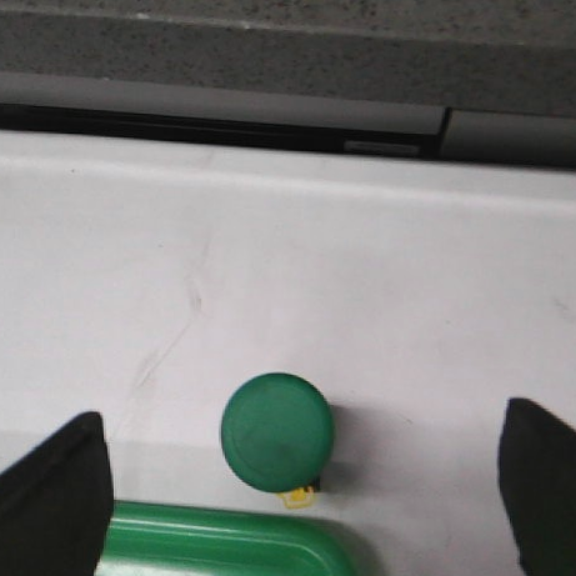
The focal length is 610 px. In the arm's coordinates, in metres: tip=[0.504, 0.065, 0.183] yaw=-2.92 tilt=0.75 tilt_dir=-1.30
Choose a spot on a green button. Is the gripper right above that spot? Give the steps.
Green button: at (276, 426)
Spot straight below the gripper: (331, 502)
Error right in the image: about -0.016 m
Error up in the image: about 0.019 m
Image right, in the arm's axes = (cos(yaw), sin(yaw)) = (cos(-2.92), sin(-2.92)) = (-0.976, -0.220)
Image up, in the arm's axes = (-sin(yaw), cos(yaw)) = (0.220, -0.976)
Move = error right * image right + error up * image up = -0.016 * (-0.976, -0.220) + 0.019 * (0.220, -0.976) = (0.020, -0.015) m
Target = tip + move = (0.504, 0.065) + (0.020, -0.015) = (0.524, 0.050) m
Distance to move = sqrt(0.020^2 + (-0.015)^2) = 0.025 m
Lined up (within 0.02 m)? 0.025 >= 0.02, so no
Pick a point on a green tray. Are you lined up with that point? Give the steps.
Green tray: at (163, 551)
Spot straight below the gripper: (331, 502)
Error right in the image: about -0.071 m
Error up in the image: about -0.018 m
Image right, in the arm's axes = (cos(yaw), sin(yaw)) = (cos(-2.92), sin(-2.92)) = (-0.976, -0.220)
Image up, in the arm's axes = (-sin(yaw), cos(yaw)) = (0.220, -0.976)
Move = error right * image right + error up * image up = -0.071 * (-0.976, -0.220) + (-0.018) * (0.220, -0.976) = (0.065, 0.033) m
Target = tip + move = (0.504, 0.065) + (0.065, 0.033) = (0.569, 0.098) m
Distance to move = sqrt(0.065^2 + 0.033^2) = 0.073 m
Lined up (within 0.02 m)? 0.073 >= 0.02, so no
